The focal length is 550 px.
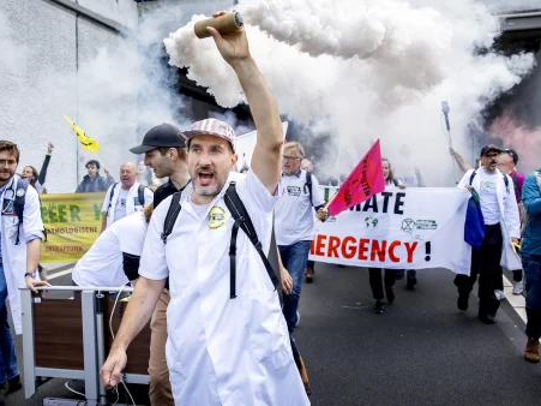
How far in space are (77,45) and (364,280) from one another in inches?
341

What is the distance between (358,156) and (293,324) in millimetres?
11966

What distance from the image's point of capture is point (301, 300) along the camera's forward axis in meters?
7.26

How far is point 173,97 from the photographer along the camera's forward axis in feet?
53.4

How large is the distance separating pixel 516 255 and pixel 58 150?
9781 mm

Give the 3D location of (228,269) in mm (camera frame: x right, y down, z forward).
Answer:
(-166, 264, 2164)

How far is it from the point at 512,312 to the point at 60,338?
5.18 m

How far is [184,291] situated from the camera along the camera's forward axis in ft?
7.17

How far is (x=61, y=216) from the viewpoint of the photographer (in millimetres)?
9137

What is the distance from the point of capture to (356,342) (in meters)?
5.48

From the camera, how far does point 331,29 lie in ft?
31.1

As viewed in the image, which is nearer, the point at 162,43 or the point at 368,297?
the point at 368,297

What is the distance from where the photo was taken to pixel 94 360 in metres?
3.60

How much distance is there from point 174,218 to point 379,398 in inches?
104

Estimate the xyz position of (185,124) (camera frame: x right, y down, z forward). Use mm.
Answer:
(-2556, -2360, 16423)

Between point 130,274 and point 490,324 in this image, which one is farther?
point 490,324

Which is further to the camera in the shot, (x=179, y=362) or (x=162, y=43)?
(x=162, y=43)

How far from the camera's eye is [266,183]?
7.27ft

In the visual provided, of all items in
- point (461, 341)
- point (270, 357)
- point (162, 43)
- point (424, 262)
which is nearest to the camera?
point (270, 357)

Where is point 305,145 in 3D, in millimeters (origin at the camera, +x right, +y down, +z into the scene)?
(1372, -2248, 21516)

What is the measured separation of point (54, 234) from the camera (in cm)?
908

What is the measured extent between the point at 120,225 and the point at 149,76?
1165cm

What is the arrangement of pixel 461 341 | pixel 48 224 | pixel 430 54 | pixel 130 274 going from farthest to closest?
pixel 430 54 > pixel 48 224 > pixel 461 341 > pixel 130 274
